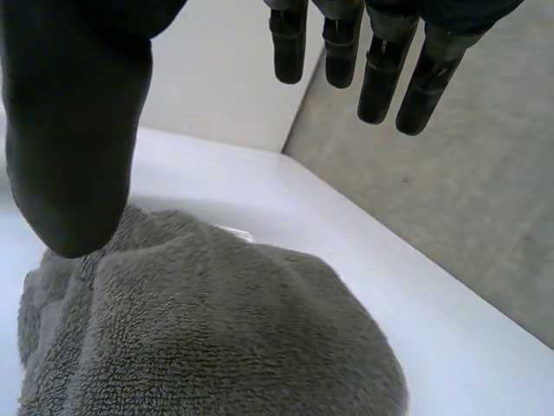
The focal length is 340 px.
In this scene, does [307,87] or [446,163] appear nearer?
[446,163]

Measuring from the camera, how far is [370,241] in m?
0.598

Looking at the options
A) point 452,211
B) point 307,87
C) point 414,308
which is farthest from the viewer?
point 307,87

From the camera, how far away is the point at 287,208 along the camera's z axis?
23.19 inches

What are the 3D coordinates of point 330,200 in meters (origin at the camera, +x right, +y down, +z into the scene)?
(0.118, -0.009, 0.716)

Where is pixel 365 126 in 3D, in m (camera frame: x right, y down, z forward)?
(0.200, -0.170, 0.743)

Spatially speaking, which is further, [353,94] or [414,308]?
[353,94]

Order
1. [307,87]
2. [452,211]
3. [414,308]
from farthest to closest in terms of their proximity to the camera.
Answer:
1. [307,87]
2. [452,211]
3. [414,308]

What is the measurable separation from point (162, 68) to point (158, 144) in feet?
0.516

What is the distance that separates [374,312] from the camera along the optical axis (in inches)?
15.83

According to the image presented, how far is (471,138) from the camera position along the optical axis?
57.6cm

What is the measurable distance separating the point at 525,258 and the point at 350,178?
36.1 centimetres

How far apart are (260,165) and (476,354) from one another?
0.518 m

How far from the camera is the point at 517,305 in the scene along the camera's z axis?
51.5 centimetres

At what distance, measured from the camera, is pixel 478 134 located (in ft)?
1.863

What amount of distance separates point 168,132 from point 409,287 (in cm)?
57.0

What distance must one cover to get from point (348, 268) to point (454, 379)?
0.584ft

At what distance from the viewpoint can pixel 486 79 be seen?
562 mm

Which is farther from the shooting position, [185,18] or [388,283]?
[185,18]

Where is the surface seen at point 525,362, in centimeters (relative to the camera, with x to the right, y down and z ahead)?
(31.7, 19.9, 42.7)

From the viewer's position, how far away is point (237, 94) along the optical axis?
78.2cm

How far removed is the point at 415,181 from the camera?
2.134ft

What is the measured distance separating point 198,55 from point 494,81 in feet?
1.790
